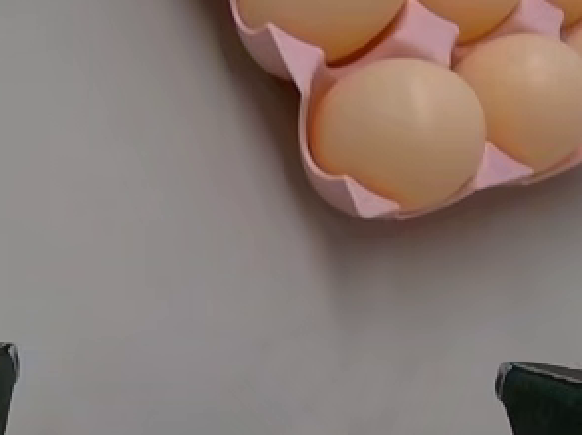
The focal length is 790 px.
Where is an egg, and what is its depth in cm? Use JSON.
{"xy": [400, 126], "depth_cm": 18.7}
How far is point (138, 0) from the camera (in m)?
0.230
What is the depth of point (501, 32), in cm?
22.5
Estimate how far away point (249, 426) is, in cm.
17.7
